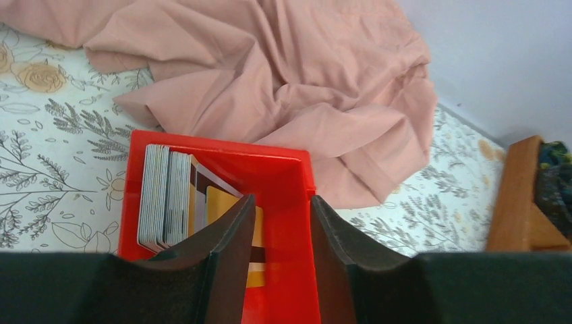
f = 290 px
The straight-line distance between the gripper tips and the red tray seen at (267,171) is seven centimetres.
